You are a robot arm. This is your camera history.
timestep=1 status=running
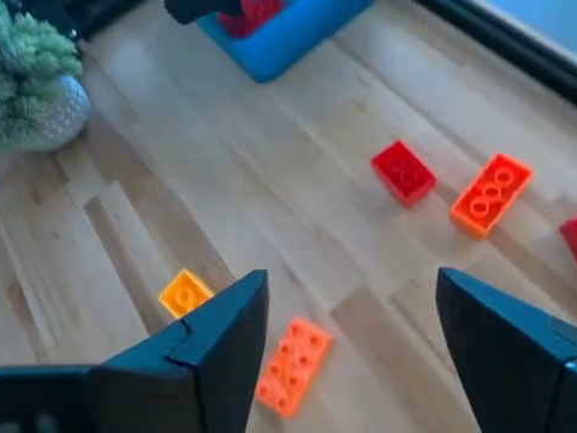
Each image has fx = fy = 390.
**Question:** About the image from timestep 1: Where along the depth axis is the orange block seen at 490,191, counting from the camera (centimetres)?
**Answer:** 30.3 cm

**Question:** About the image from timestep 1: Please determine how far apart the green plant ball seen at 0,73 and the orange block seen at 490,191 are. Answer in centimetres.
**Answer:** 42.4 cm

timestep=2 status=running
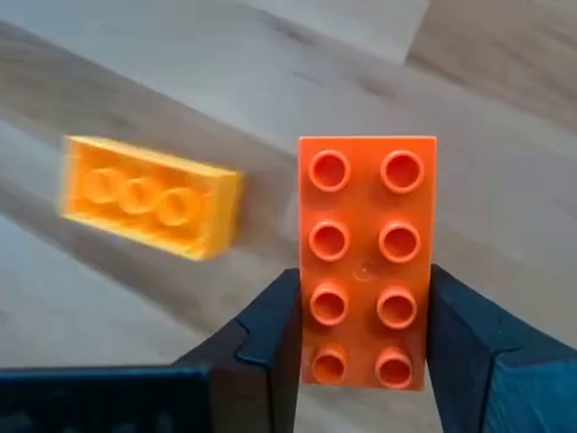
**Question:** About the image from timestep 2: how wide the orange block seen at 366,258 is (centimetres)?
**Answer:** 2.9 cm

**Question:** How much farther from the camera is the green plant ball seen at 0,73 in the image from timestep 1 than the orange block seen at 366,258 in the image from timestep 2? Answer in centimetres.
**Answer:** 24.7 cm

